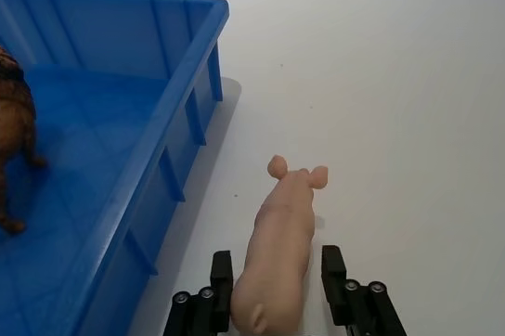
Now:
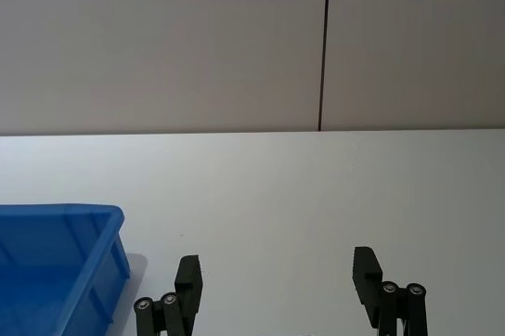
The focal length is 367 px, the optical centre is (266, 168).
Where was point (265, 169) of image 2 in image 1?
[383, 9]
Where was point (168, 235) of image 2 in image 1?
[265, 64]
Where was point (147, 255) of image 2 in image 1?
[240, 82]
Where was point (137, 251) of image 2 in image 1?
[231, 76]
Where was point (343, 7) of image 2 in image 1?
out of view
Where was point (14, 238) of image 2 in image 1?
[84, 28]
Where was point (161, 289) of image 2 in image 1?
[261, 120]
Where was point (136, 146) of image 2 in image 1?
out of view
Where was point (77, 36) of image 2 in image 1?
out of view
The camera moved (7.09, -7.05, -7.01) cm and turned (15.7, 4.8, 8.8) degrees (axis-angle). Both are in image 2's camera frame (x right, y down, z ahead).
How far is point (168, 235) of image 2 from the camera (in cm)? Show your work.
Same point in image 1: (265, 64)
Lens distortion: small
With the camera's turn undone = (265, 64) rotated by (-15.7, -4.8, -8.8) degrees = (227, 170)
Disparity in y = 170 - 235 = -65 px
Pixels from centre = 170 - 168 = 2 px
Depth = (focal length * move down - pixels from centre * move ahead) / disparity = (367 * (-7.05) - 2 * (-7.01)) / (-65) = (-2587.35 - (-14.02)) / (-65) = -2573.33 / (-65) = 39.6 cm
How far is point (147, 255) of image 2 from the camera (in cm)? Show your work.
Same point in image 1: (240, 82)
Lens distortion: small
With the camera's turn undone = (240, 82) rotated by (-15.7, -4.8, -8.8) degrees = (205, 191)
Disparity in y = 191 - 255 = -64 px
Pixels from centre = 191 - 168 = 23 px
Depth = (focal length * move down - pixels from centre * move ahead) / disparity = (367 * (-7.05) - 23 * (-7.01)) / (-64) = (-2587.35 - (-161.23)) / (-64) = -2426.12 / (-64) = 37.9 cm
